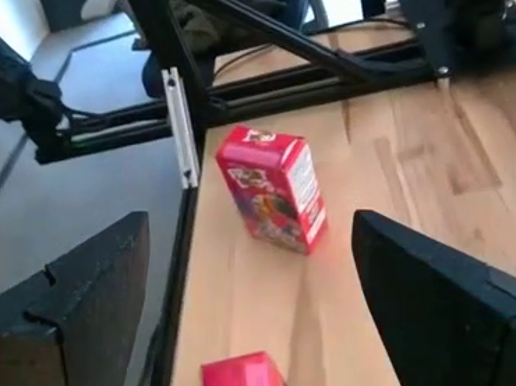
fingertips to the red box seen at (265, 162) ... 27.2 centimeters
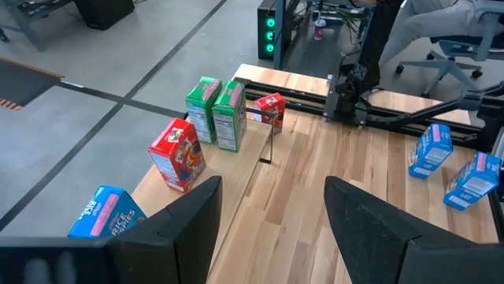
fingertips to the red box seen at (176, 152) ... 31.1 centimeters
